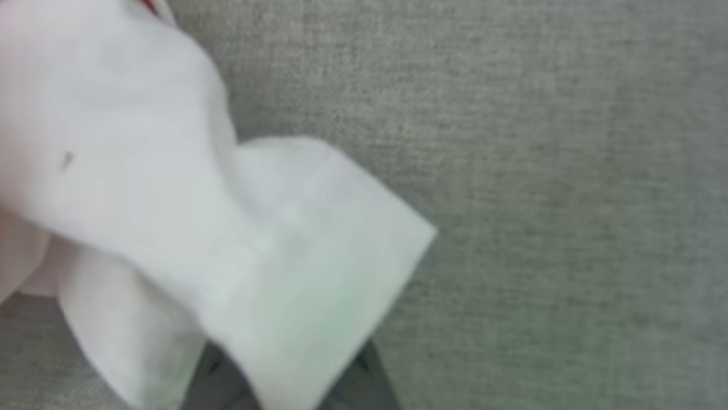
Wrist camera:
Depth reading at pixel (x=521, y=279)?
approximately 0.123 m
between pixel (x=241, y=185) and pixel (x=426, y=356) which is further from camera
pixel (x=426, y=356)
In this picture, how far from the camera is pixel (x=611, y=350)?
approximately 0.122 m
